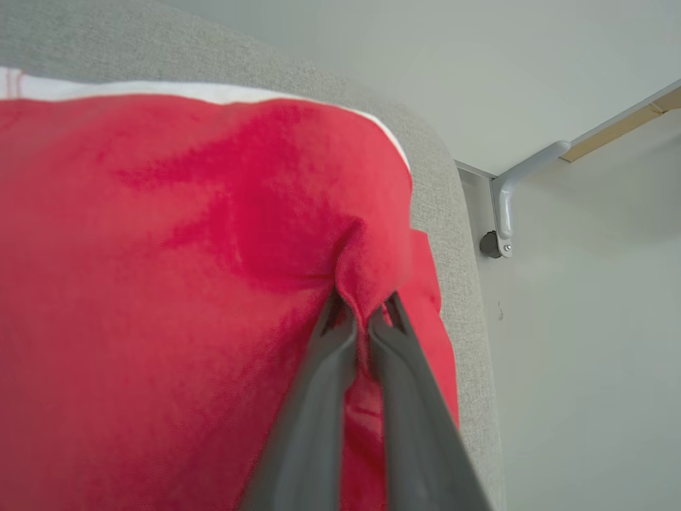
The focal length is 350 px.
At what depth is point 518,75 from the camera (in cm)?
54.3

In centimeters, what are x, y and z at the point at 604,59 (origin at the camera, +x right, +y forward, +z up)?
(40.5, 51.2, 30.1)

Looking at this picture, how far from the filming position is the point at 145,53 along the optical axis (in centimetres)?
19.9

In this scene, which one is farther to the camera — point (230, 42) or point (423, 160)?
point (423, 160)

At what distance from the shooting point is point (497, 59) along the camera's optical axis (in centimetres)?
52.3

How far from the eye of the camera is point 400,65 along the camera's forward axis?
1.807ft

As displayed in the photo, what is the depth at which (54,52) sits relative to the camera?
173 millimetres

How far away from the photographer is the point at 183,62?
0.210 m

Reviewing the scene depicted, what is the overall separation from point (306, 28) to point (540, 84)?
1.256ft

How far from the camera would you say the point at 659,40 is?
495 mm

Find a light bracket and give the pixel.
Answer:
(504, 204)

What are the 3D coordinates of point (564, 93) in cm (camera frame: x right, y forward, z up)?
(37.6, 56.7, 27.2)

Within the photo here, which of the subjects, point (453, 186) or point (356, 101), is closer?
point (356, 101)

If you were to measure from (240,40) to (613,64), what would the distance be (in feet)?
1.922

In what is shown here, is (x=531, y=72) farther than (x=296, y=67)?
Yes

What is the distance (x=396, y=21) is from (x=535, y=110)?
30.0cm

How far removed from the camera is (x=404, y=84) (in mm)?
578

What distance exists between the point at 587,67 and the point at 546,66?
68 mm
